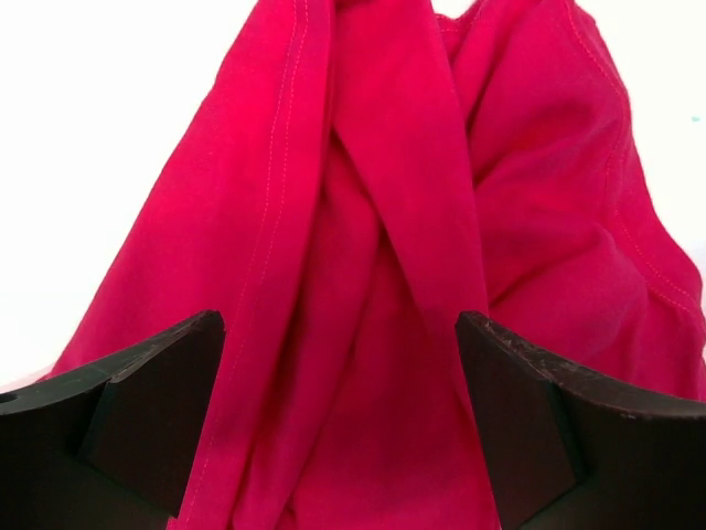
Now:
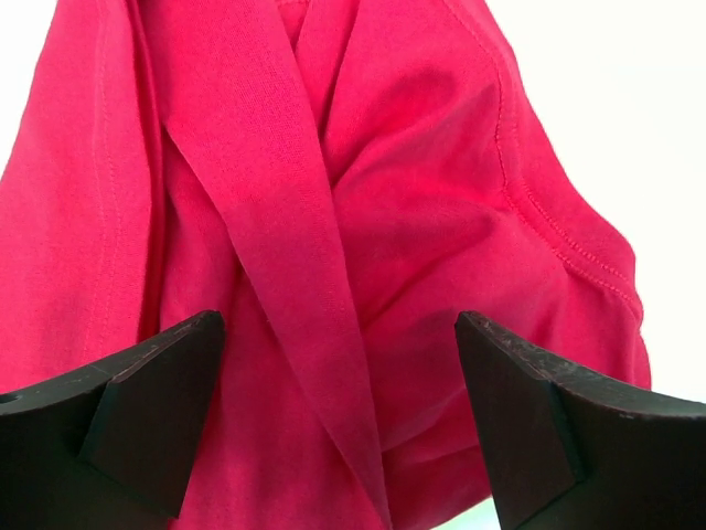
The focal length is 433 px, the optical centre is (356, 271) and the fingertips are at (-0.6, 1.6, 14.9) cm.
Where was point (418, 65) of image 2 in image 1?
[558, 96]
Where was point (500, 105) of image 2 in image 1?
[617, 137]
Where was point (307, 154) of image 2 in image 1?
[457, 159]
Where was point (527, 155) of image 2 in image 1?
[625, 183]
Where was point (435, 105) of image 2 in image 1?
[567, 131]
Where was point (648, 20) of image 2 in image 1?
out of view
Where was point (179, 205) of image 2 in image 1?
[333, 192]
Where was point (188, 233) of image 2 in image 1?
[339, 217]
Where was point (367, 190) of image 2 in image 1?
[499, 197]
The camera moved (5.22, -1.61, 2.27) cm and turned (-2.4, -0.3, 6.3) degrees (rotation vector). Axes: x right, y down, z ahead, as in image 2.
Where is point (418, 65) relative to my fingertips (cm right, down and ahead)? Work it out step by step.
Same point in image 1: (558, 96)
Lens distortion: small
Corrected for the turn = (558, 96) rotated by (2.4, 0.3, -6.3) degrees = (543, 52)
Parallax in x = 543 - 418 = 125 px
Pixels from centre = 543 - 356 = 187 px
Depth = (focal length * move right - pixels from centre * move ahead) / parallax = (433 * 5.22 - 187 * 2.27) / 125 = (2260.26 - 424.49) / 125 = 1835.77 / 125 = 14.7 cm
Right of the camera = (x - centre x) * depth / focal length = (418 - 356) * 14.7 / 433 = 2.1 cm
Down from the camera = (y - centre y) * depth / focal length = (65 - 271) * 14.7 / 433 = -7.0 cm
Offset = (right, down, depth) - fingertips = (2.1, -7.0, 14.7) - (-0.6, 1.6, 14.9) = (2.7, -8.6, -0.2) cm
Would closing now pinch that exact spot? no
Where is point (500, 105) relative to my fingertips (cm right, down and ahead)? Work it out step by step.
Same point in image 1: (617, 137)
Lens distortion: small
Corrected for the turn = (617, 137) rotated by (2.4, 0.3, -6.3) degrees = (607, 88)
Parallax in x = 607 - 500 = 107 px
Pixels from centre = 607 - 356 = 251 px
Depth = (focal length * move right - pixels from centre * move ahead) / parallax = (433 * 5.22 - 251 * 2.27) / 107 = (2260.26 - 569.77) / 107 = 1690.49 / 107 = 15.8 cm
Right of the camera = (x - centre x) * depth / focal length = (500 - 356) * 15.8 / 433 = 5.3 cm
Down from the camera = (y - centre y) * depth / focal length = (105 - 271) * 15.8 / 433 = -6.1 cm
Offset = (right, down, depth) - fingertips = (5.3, -6.1, 15.8) - (-0.6, 1.6, 14.9) = (5.9, -7.7, 0.9) cm
Would closing now pinch that exact spot? no
